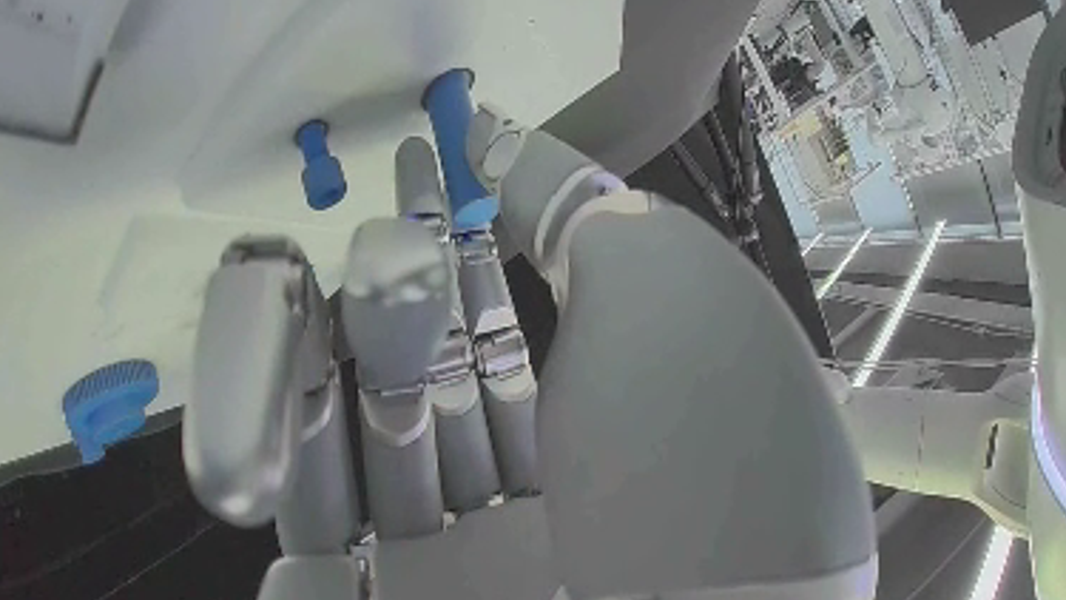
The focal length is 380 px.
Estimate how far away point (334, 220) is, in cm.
15.7
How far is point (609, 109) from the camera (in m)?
0.288
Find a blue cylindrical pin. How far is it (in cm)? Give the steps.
Pixel: (325, 183)
Endpoints: (309, 124), (329, 207)
Span in the image = sqrt((329 - 309)^2 + (207 - 124)^2) = 85 px
Physical span ≈ 2.2 cm
Depth = focal length * physical span / span in the image = 380 * 2.2 / 85 = 9.8 cm
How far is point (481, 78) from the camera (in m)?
0.146
